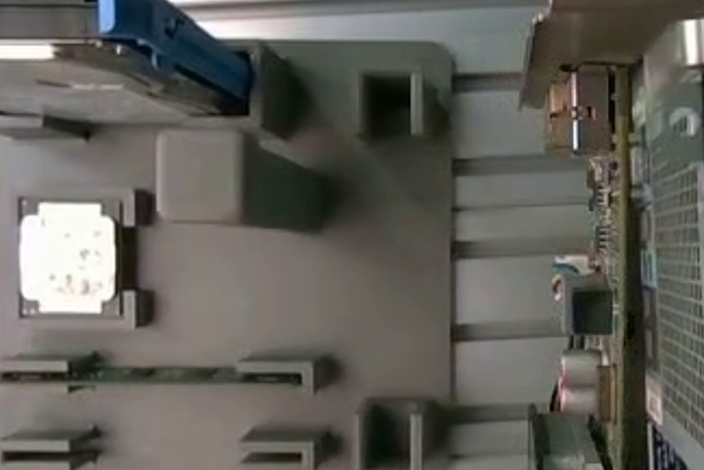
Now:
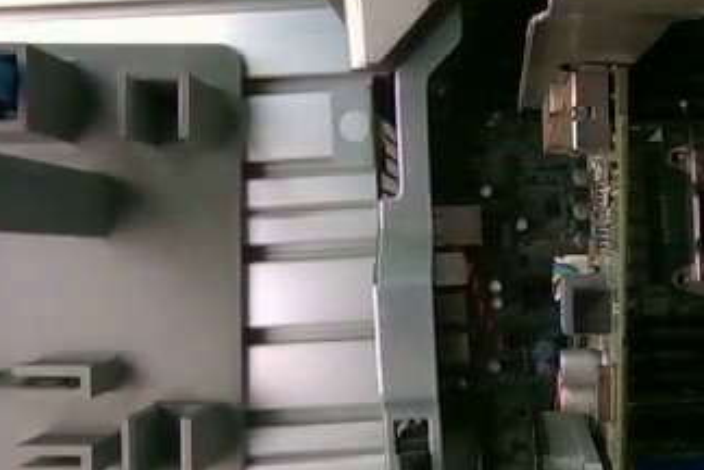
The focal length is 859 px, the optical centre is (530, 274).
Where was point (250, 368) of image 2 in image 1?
[457, 365]
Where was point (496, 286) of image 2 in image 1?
out of view
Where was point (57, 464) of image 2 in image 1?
[278, 460]
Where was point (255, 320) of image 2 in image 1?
[460, 317]
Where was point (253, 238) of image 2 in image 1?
[459, 234]
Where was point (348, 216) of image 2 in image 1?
[557, 213]
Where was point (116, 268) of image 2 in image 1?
[326, 265]
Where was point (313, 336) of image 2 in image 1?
[521, 332]
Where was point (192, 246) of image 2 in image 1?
[402, 243]
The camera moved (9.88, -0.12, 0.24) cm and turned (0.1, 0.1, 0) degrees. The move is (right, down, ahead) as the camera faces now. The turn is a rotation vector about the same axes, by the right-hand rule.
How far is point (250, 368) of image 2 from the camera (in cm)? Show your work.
Match in image 1: (457, 365)
Lens distortion: small
Without the rotation = (457, 365) rotated by (-0.1, -0.1, 0) degrees = (455, 367)
Parallax in x = 455 − 250 = 205 px
Pixels from centre = 455 − 530 = -75 px
Depth = (focal length × move right − pixels from centre × move ahead) / parallax = (859 × 9.88 − (-75) × 0.24) / 205 = (8486.92 − (-18)) / 205 = 8504.92 / 205 = 41.5 cm
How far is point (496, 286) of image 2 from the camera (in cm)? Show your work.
Match in image 1: out of view, so can't triangulate
Depth ≈ 38.3 cm
